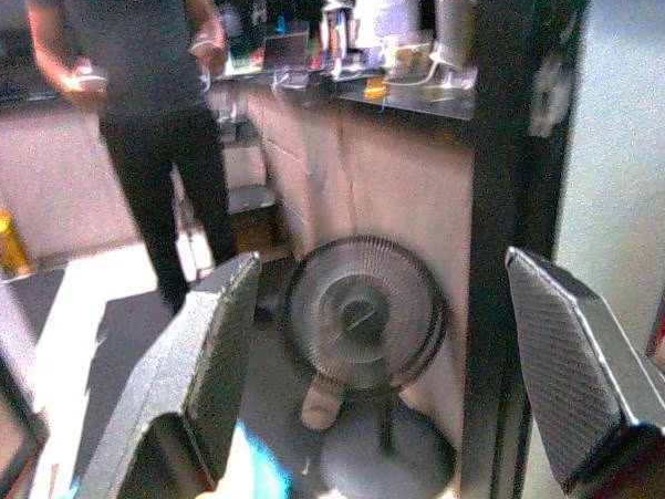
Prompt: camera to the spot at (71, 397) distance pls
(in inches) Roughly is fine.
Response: Estimated at 50 inches.

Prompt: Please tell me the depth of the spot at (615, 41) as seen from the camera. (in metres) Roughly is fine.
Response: 0.45 metres from the camera.

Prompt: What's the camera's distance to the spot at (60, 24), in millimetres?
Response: 1096 millimetres, roughly.

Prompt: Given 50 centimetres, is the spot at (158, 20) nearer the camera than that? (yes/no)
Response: No.

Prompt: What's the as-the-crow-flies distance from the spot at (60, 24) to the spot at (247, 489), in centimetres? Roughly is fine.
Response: Roughly 117 centimetres in a straight line.

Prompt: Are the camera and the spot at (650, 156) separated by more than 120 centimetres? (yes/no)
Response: No.

